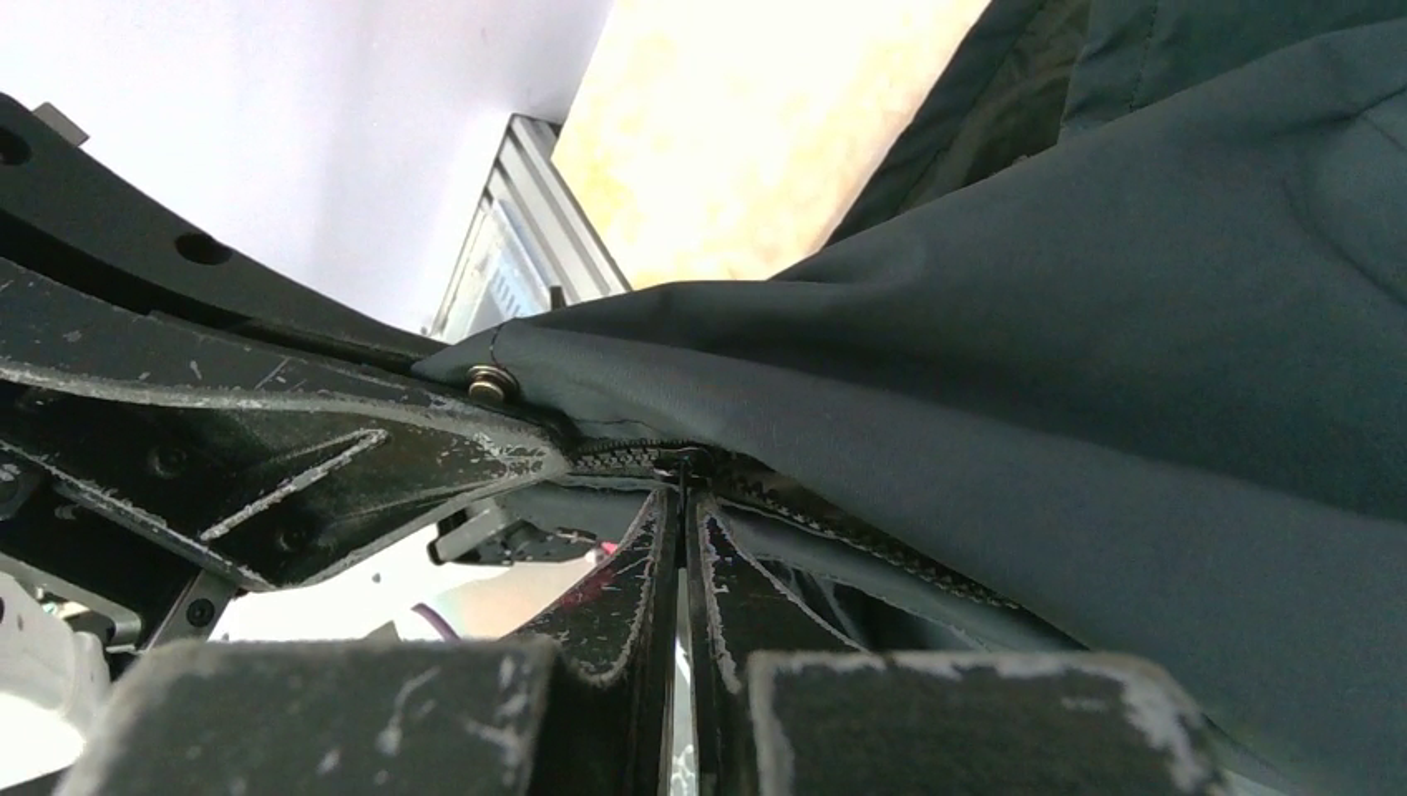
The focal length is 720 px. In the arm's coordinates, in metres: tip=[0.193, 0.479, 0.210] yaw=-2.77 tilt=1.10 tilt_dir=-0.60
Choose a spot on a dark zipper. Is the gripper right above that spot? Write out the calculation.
Dark zipper: pixel (881, 543)
Going straight down, the gripper lands at: (1053, 442)
Gap right in the picture ≈ 0.030 m (as if seen from straight overhead; perspective puts the point's pixel left of the landing spot)
Gap up in the picture ≈ -0.008 m
Picture right, in the arm's axes = (cos(yaw), sin(yaw)) = (cos(-2.77), sin(-2.77)) = (-0.932, -0.363)
Picture up, in the arm's axes = (-sin(yaw), cos(yaw)) = (0.363, -0.932)
Move = gap right · picture right + gap up · picture up = 0.030 · (-0.932, -0.363) + (-0.008) · (0.363, -0.932) = (-0.031, -0.003) m
New position = tip + move = (0.193, 0.479) + (-0.031, -0.003) = (0.162, 0.476) m
Distance to move = √((-0.031)² + (-0.003)²) = 0.031 m
Lined up (within 0.02 m)? 0.031 ≥ 0.02, so no
